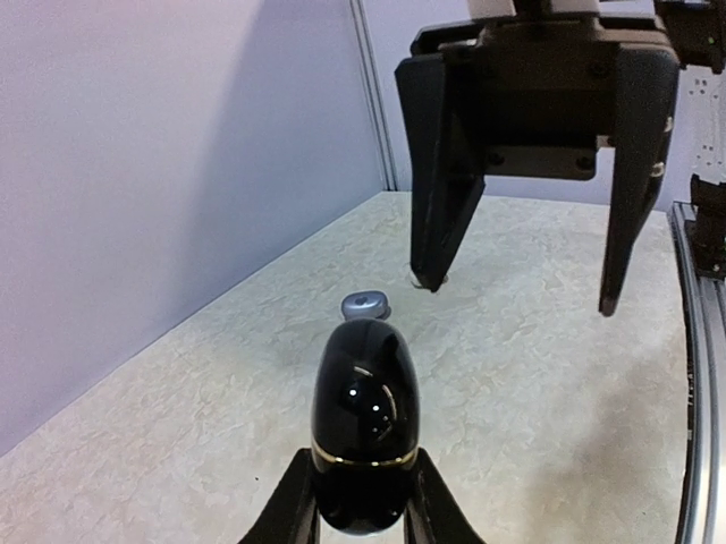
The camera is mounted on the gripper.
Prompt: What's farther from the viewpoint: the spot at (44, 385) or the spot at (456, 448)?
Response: The spot at (44, 385).

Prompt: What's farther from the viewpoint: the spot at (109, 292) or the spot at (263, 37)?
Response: The spot at (263, 37).

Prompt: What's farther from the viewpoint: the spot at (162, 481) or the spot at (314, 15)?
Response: The spot at (314, 15).

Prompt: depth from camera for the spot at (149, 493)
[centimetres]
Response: 30.8cm.

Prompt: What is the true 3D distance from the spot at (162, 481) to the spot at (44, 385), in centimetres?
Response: 29.7cm.

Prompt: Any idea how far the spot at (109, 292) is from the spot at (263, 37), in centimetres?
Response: 56.1cm.

